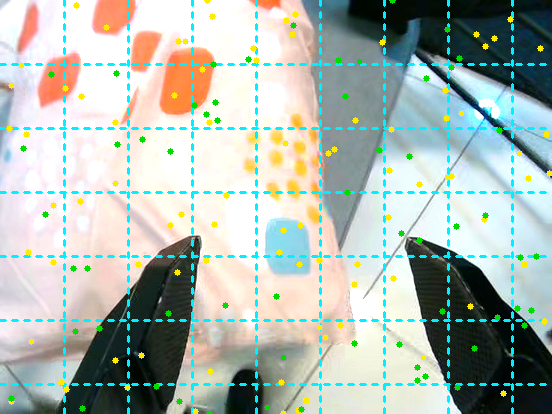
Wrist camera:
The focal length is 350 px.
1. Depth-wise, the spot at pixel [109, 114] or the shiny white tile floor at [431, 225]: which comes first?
the spot at pixel [109, 114]
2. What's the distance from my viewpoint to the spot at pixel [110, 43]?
~35.4 cm
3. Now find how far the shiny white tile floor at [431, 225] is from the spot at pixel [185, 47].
~66.1 cm
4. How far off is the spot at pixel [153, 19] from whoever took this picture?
~36.8 cm
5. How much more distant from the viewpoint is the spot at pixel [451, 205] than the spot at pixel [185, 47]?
~45.7 cm
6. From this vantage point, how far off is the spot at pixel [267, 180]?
~30.9 cm
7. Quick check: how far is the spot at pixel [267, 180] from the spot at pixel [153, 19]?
~22.1 cm
